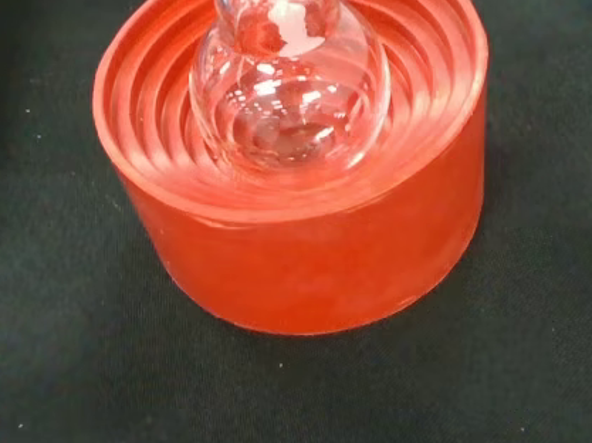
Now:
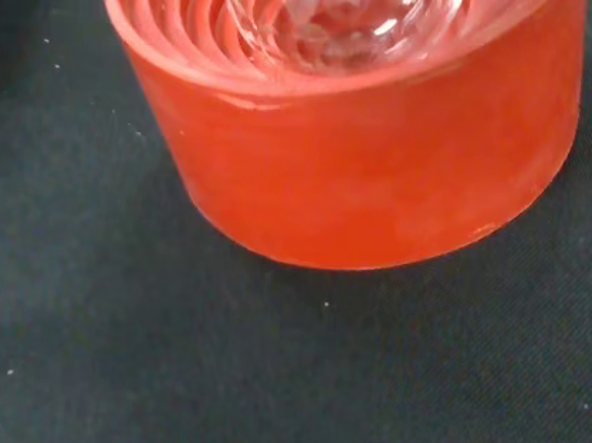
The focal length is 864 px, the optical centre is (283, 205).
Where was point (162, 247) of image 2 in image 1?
[143, 313]
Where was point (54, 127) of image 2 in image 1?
[41, 197]
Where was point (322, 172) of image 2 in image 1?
[278, 270]
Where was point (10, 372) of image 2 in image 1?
[21, 425]
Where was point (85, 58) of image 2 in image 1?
[65, 130]
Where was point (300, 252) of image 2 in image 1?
[259, 322]
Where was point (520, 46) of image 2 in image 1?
[430, 177]
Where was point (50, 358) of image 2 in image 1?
[53, 413]
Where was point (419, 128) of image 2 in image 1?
[353, 240]
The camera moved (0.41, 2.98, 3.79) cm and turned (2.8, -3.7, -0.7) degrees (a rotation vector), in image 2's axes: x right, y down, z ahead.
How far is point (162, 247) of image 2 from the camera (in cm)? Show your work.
Match in image 1: (143, 313)
Lens distortion: small
With the camera's turn undone = (143, 313) rotated by (-2.8, 3.7, 0.7) degrees = (197, 354)
Shift in y = 354 − 247 = 107 px
Pixels from centre = 354 − 205 = 149 px
Depth = (focal length × move down − pixels from centre × move ahead) ÷ shift = (864 × 2.98 − 149 × 3.79) ÷ 107 = (2574.72 − 564.71) ÷ 107 = 2010.01 ÷ 107 = 18.8 cm
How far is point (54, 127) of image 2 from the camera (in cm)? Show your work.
Match in image 1: (41, 197)
Lens distortion: small
With the camera's turn undone = (41, 197) rotated by (-2.8, 3.7, 0.7) degrees = (100, 236)
Shift in y = 236 − 127 = 109 px
Pixels from centre = 236 − 205 = 31 px
Depth = (focal length × move down − pixels from centre × move ahead) ÷ shift = (864 × 2.98 − 31 × 3.79) ÷ 109 = (2574.72 − 117.49) ÷ 109 = 2457.23 ÷ 109 = 22.5 cm
